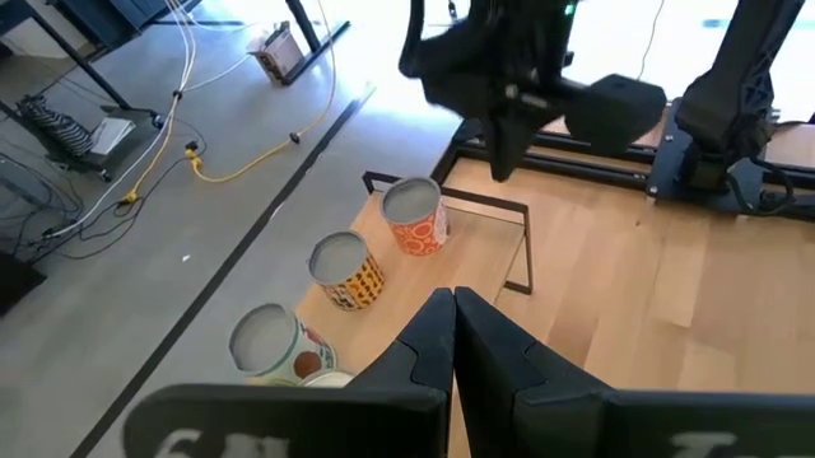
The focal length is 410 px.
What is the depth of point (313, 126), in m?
2.411
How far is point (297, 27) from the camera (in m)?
2.930
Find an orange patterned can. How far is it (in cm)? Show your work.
Pixel: (411, 205)
Endpoints: (404, 178), (425, 254)
Apparent size = √((425 − 404)² + (254 − 178)²) = 79 px
Real size ≈ 8.4 cm
Distance = focal length × real size / apparent size = 410 × 8.4 / 79 = 43.6 cm
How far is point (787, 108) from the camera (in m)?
0.611
